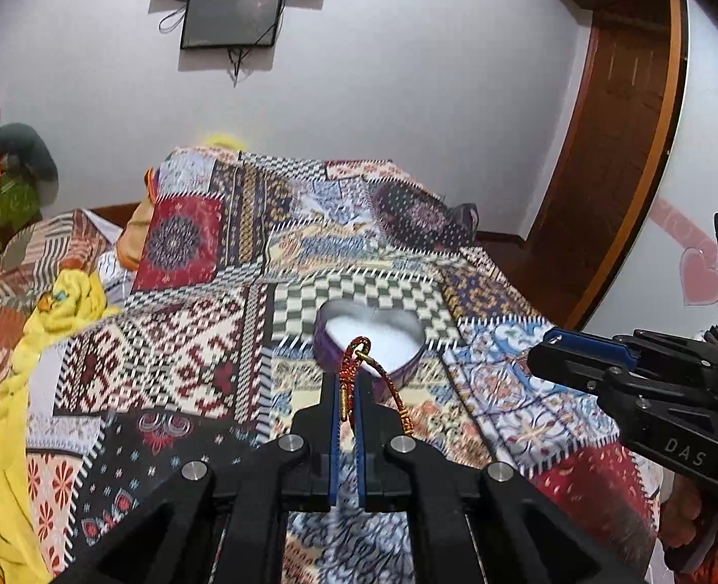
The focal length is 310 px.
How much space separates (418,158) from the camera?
5.102 feet

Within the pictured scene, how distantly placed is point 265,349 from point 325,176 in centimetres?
63.4

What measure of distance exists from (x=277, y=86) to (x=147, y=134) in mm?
618

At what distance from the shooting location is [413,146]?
1.498 metres

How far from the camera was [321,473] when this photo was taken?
0.231ft

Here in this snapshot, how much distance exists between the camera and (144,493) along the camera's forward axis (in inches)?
5.09

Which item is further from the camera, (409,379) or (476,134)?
(476,134)

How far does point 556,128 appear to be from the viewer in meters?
1.610

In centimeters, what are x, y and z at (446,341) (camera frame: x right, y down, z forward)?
(9.4, 5.2, 32.6)

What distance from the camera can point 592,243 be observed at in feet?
4.914

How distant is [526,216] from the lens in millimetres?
2050

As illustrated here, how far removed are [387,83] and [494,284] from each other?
1252 mm

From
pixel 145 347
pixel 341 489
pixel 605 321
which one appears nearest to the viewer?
pixel 341 489

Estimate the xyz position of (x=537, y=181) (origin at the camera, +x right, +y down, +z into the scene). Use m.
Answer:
(1.274, -0.794, 1.871)

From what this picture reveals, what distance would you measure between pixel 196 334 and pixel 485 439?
0.879 feet

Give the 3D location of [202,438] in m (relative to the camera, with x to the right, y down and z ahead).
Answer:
(-0.109, 0.102, 0.182)

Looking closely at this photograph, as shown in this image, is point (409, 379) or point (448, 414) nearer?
point (448, 414)

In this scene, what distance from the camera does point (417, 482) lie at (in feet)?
0.208

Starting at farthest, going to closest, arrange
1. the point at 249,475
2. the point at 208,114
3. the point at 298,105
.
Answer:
1. the point at 298,105
2. the point at 208,114
3. the point at 249,475

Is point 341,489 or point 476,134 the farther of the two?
point 476,134

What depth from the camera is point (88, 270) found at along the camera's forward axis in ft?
1.916

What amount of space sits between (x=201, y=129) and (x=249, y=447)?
1.389 metres

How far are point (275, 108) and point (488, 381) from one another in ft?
4.476
